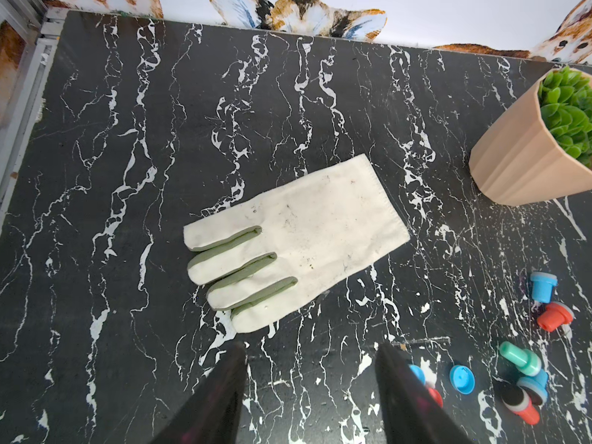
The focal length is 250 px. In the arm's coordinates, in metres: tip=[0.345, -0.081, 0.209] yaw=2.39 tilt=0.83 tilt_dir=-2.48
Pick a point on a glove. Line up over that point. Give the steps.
Glove: at (304, 239)
Going straight down, the gripper lands at: (284, 328)
Gap right in the picture ≈ 0.019 m
Gap up in the picture ≈ 0.093 m
Picture right, in the arm's axes = (cos(yaw), sin(yaw)) = (cos(2.39), sin(2.39)) = (-0.731, 0.683)
Picture up, in the arm's axes = (-sin(yaw), cos(yaw)) = (-0.683, -0.731)
Move = gap right × picture right + gap up × picture up = 0.019 × (-0.731, 0.683) + 0.093 × (-0.683, -0.731) = (-0.077, -0.055) m
Goal = tip + move = (0.345, -0.081) + (-0.077, -0.055) = (0.268, -0.136) m
Distance to move = √((-0.077)² + (-0.055)²) = 0.095 m
Lined up before moving (within 0.02 m)? 0.095 ≥ 0.02, so no
